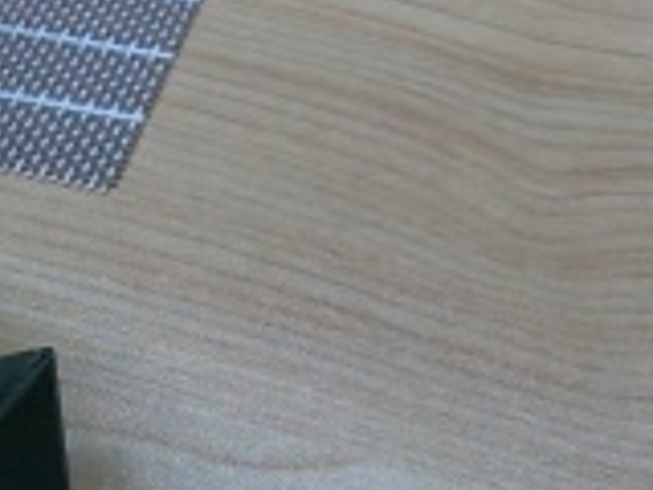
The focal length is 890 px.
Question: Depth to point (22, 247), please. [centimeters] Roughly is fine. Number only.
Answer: 12

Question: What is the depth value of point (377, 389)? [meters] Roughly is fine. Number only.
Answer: 0.11

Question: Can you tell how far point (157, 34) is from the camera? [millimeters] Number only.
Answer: 142

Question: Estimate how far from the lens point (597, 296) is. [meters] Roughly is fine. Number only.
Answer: 0.11

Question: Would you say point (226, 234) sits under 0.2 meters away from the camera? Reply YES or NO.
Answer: YES.

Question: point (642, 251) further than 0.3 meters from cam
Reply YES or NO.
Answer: NO.

